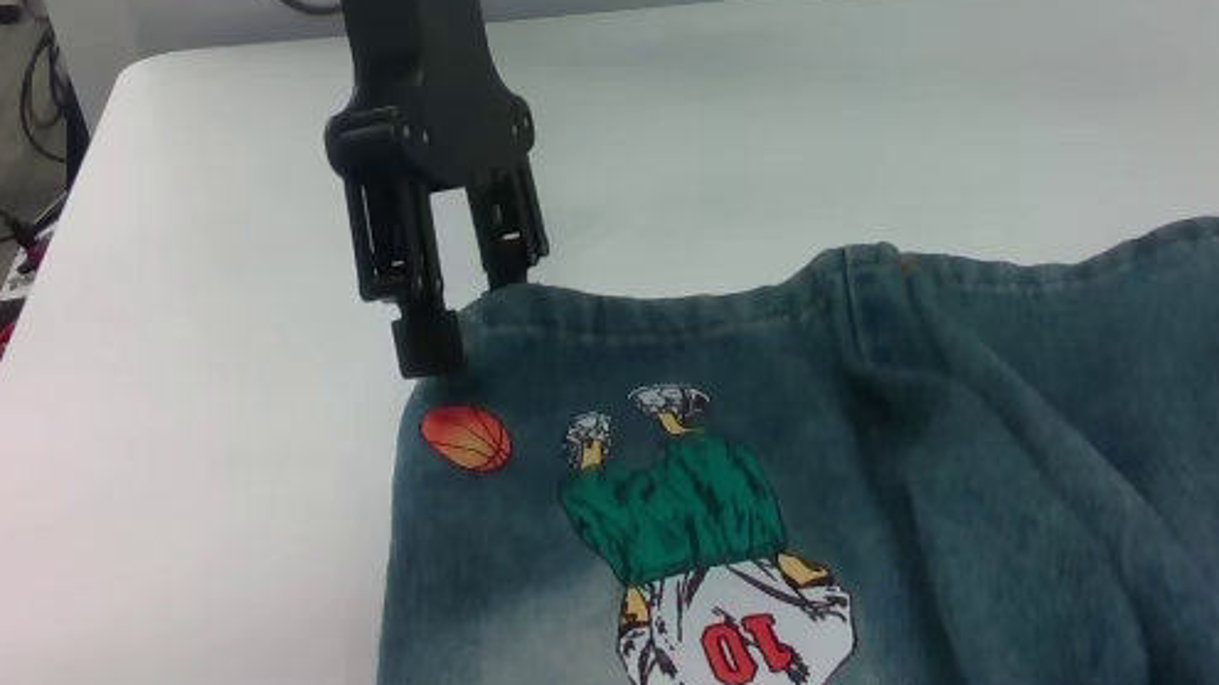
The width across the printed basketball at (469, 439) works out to 25 millimeters.
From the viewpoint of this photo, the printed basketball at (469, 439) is 424 millimeters away.
